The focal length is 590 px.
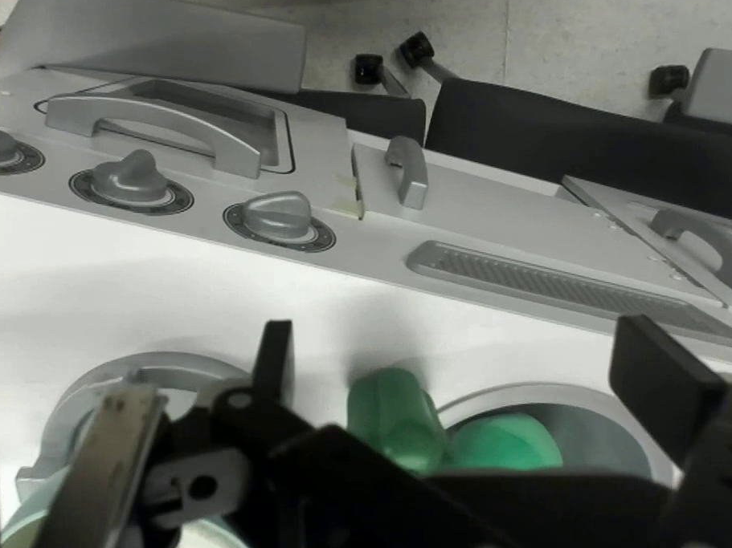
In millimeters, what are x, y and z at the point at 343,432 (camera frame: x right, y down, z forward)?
(-4, 26, 96)

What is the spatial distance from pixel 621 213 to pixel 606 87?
0.667 metres

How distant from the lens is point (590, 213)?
530 millimetres

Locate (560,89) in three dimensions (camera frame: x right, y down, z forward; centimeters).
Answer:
(36.1, -34.4, 111.1)

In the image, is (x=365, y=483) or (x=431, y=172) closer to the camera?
(x=365, y=483)

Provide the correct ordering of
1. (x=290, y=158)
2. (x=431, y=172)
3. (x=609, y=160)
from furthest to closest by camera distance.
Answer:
(x=609, y=160) > (x=431, y=172) > (x=290, y=158)

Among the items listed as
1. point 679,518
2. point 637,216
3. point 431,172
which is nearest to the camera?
point 679,518

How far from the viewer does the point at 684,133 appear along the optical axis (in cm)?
67.8

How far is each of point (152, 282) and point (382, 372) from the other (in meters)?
0.111

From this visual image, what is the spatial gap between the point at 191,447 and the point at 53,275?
17.6 cm

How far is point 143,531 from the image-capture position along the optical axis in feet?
0.298

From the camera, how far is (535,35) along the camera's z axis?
1.068 m

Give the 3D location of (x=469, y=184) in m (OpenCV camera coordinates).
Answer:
(0.085, -0.074, 0.489)

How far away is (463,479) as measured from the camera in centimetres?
9.6

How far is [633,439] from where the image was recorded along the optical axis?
0.991 ft

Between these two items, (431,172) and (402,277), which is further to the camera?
(431,172)

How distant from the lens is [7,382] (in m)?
0.270

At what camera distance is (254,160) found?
1.126 feet

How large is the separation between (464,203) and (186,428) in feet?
1.124

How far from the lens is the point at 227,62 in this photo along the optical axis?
1.424 ft

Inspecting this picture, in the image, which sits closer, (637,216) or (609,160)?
(637,216)

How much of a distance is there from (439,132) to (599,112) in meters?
0.176

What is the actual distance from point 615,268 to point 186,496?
1.121 ft
